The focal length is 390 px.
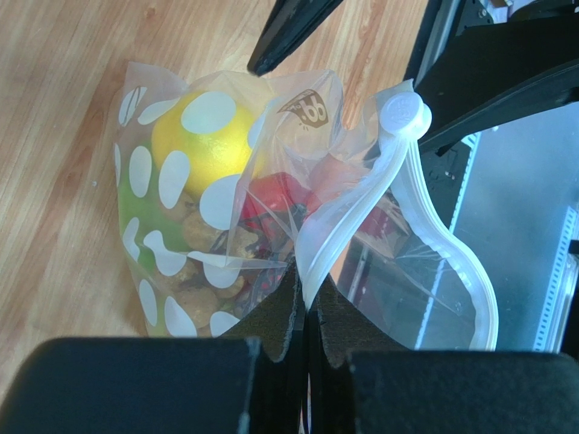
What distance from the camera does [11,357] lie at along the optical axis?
0.267 meters

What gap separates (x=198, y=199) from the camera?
0.196 meters

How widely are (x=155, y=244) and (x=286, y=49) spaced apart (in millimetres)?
140

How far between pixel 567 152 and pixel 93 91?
777 mm

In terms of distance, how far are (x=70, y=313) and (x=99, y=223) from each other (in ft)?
0.219

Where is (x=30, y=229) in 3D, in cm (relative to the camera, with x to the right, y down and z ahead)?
(-17.2, 0.8, 26.7)

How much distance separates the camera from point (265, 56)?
0.450 ft

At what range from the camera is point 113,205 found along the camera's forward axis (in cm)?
29.4

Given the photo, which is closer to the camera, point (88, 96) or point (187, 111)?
point (187, 111)

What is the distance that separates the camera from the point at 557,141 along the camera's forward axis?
26.48 inches

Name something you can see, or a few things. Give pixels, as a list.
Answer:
- zipper (453, 263)

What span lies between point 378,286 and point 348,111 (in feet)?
0.658

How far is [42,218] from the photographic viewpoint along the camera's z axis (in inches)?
10.65

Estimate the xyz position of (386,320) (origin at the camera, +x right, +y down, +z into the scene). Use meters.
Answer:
(0.117, 0.124, 0.461)

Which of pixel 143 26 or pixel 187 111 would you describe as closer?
pixel 187 111

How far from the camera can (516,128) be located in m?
0.590

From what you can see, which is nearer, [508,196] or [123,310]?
[123,310]

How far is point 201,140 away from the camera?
0.644ft
